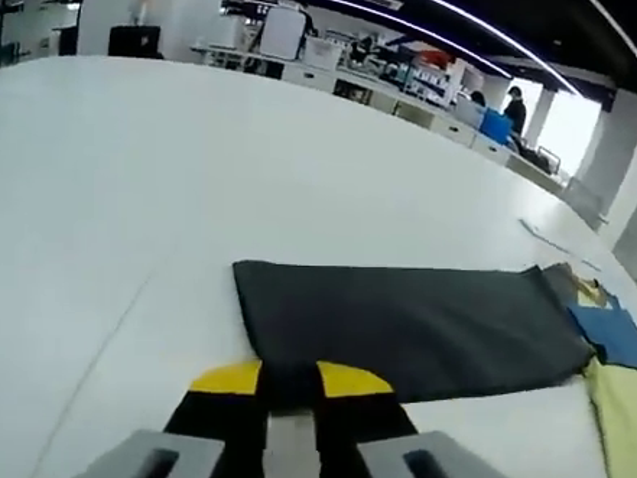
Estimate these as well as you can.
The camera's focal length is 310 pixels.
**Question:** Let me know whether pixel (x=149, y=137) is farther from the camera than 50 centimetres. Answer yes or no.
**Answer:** no

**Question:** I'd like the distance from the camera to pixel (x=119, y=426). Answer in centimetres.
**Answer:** 7.5 centimetres

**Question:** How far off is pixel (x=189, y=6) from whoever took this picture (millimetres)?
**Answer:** 1689 millimetres

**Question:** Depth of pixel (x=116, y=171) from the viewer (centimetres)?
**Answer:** 20.3 centimetres

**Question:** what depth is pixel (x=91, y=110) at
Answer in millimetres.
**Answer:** 301 millimetres

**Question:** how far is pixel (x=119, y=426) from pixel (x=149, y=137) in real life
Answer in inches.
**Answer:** 11.1 inches

